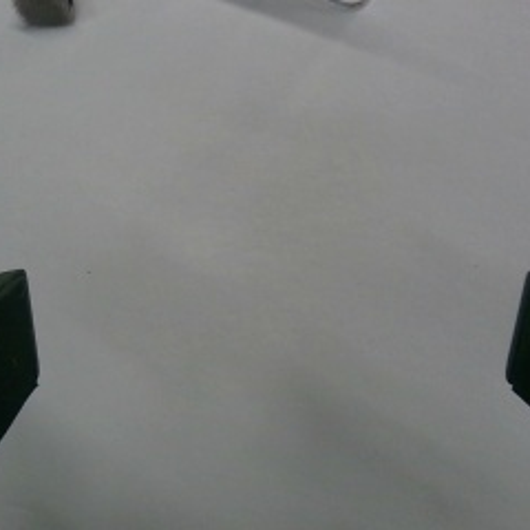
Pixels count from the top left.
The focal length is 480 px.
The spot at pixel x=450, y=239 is 0 mm above the work surface.
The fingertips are 53 mm off the work surface.
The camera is 158 mm above the work surface.
